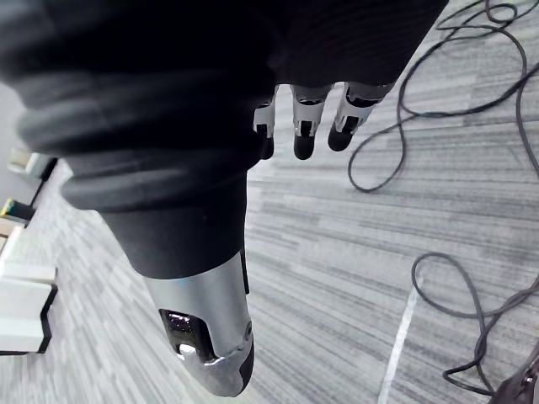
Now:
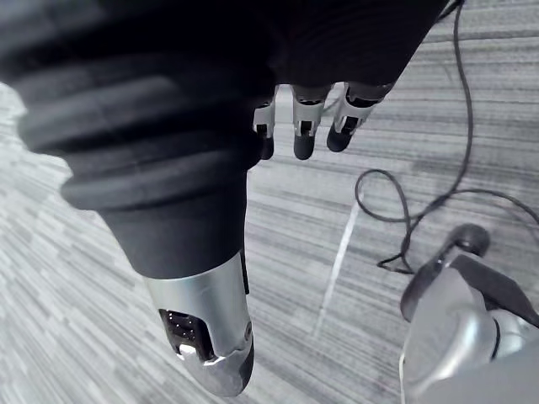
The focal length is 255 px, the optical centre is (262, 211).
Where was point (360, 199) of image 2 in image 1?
[419, 284]
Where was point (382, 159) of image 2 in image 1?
[443, 241]
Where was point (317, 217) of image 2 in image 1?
[368, 300]
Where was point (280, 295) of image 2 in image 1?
[324, 391]
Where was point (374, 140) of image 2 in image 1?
[432, 221]
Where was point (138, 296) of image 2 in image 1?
[179, 362]
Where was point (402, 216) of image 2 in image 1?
[474, 311]
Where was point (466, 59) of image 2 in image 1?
[534, 140]
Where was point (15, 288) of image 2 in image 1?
[80, 334]
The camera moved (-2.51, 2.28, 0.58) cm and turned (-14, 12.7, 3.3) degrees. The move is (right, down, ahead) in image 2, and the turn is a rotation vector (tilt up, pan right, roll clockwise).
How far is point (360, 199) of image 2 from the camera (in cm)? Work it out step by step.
Match in image 1: (419, 284)
Lens distortion: small
With the camera's turn undone = (419, 284) rotated by (14, -12.7, -3.3) degrees = (347, 209)
Parallax in x = 347 - 360 = -13 px
Pixels from centre = 347 - 262 = 85 px
Depth = (focal length · move right - pixels from centre · move ahead) / parallax = (255 · (-2.51) - 85 · 0.58) / (-13) = (-640.05 - 49.3) / (-13) = -689.35 / (-13) = 53.0 cm
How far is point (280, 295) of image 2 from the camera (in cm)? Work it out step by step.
Match in image 1: (324, 391)
Lens distortion: small
With the camera's turn undone = (324, 391) rotated by (14, -12.7, -3.3) degrees = (269, 305)
Parallax in x = 269 - 280 = -11 px
Pixels from centre = 269 - 262 = 7 px
Depth = (focal length · move right - pixels from centre · move ahead) / parallax = (255 · (-2.51) - 7 · 0.58) / (-11) = (-640.05 - 4.06) / (-11) = -644.11 / (-11) = 58.6 cm
